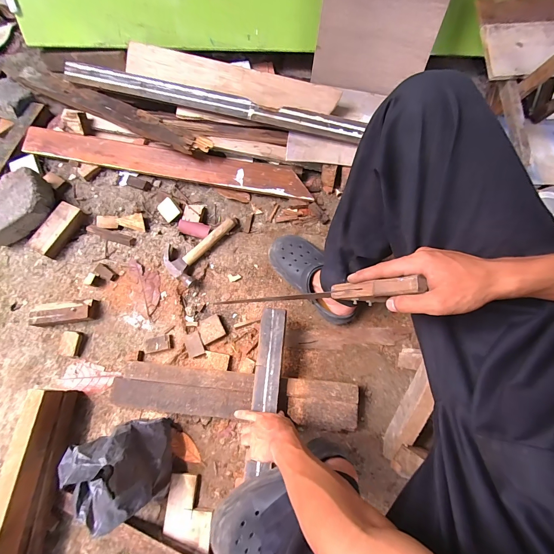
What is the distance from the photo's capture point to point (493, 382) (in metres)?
0.324

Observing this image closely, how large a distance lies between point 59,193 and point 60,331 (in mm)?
402

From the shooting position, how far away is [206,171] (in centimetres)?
83.9

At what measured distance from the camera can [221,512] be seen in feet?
1.614

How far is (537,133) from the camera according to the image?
3.009ft

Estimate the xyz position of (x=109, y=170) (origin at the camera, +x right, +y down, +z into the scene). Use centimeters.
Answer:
(-50.7, -32.1, 88.8)

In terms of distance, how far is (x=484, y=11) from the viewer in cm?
81.8

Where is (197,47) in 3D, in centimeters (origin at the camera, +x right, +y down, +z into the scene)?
(-24.4, -70.7, 90.3)

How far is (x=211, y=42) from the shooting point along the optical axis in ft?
2.936

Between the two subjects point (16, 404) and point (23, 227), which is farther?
point (23, 227)

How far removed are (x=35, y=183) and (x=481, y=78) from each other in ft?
4.648

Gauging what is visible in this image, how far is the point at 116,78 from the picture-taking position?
2.714 feet

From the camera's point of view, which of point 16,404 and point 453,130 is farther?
point 16,404

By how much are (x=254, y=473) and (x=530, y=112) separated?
52.11 inches

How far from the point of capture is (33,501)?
0.588 meters

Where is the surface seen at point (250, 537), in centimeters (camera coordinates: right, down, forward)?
(-4.4, 42.3, 47.5)

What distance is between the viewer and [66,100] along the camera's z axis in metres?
0.876

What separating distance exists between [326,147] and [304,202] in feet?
0.551

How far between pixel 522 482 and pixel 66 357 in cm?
87.6

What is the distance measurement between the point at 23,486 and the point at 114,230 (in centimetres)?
59.4

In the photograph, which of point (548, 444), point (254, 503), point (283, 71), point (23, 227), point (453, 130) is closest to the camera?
point (548, 444)

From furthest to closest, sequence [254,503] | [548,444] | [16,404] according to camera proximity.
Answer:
[16,404]
[254,503]
[548,444]

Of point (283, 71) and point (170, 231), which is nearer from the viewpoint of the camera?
point (170, 231)
